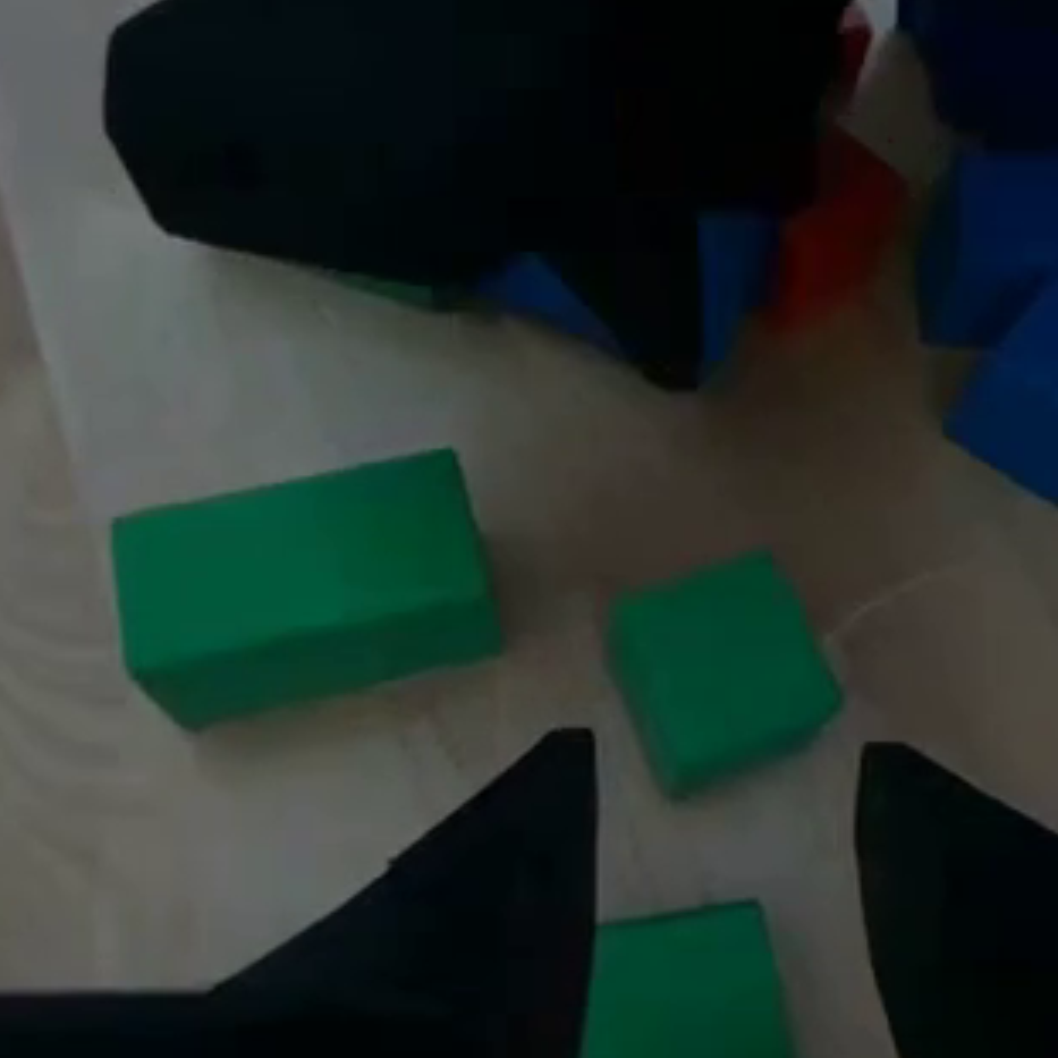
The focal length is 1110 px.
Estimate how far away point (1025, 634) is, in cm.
22.4
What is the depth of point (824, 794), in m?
0.207
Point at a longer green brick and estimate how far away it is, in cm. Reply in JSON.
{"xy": [307, 583], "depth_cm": 18.6}
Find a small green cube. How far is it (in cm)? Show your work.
Position in the image: (716, 671)
Endpoints: (683, 581), (760, 762)
Apparent size = sqrt((760 - 683)^2 + (762 - 581)^2) = 197 px
True size ≈ 3.4 cm
Distance from the camera = focal length * true size / apparent size = 1110 * 3.4 / 197 = 19.2 cm
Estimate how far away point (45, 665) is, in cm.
20.5
